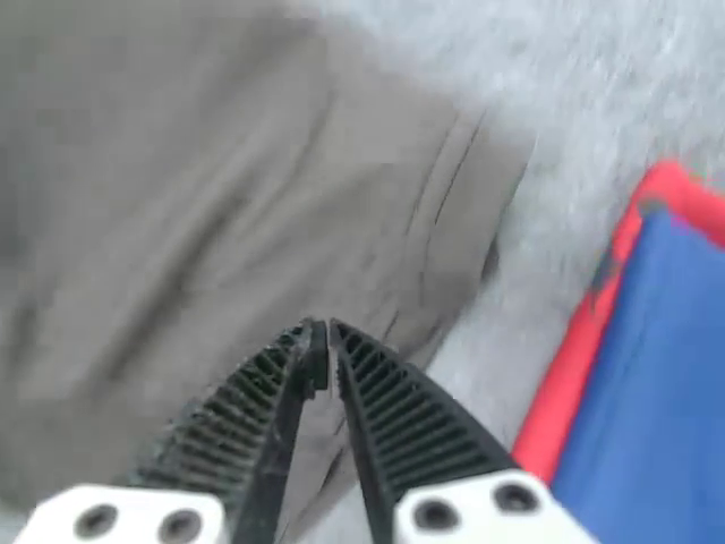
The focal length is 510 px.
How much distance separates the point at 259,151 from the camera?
0.590 ft

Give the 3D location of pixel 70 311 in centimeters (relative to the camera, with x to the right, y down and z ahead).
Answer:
(-10.5, 1.6, 19.0)

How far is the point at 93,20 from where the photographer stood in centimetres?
17.5

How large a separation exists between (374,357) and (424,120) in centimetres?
10.1

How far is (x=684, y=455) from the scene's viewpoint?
6.61 inches

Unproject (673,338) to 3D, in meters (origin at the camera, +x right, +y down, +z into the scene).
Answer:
(0.101, 0.023, 0.164)

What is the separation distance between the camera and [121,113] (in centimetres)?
17.9

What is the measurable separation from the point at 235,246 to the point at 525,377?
0.122m

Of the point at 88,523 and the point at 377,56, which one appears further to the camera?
the point at 377,56

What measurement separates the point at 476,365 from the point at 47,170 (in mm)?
174

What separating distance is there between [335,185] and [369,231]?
0.021 m

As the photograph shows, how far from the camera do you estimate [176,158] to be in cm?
18.1

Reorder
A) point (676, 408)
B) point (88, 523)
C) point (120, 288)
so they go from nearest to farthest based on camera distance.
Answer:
point (88, 523) < point (676, 408) < point (120, 288)

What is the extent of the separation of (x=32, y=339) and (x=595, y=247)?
21.3 cm

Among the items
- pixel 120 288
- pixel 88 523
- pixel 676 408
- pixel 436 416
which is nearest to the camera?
pixel 88 523

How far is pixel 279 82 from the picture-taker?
0.588ft

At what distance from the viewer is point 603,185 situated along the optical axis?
0.624 feet

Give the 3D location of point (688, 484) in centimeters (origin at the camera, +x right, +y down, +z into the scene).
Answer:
(11.0, 7.2, 16.9)

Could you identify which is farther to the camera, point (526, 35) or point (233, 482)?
point (526, 35)

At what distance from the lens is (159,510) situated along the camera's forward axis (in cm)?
7.3

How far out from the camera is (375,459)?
8.8 centimetres

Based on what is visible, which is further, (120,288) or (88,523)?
(120,288)

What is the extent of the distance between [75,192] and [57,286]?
35 millimetres
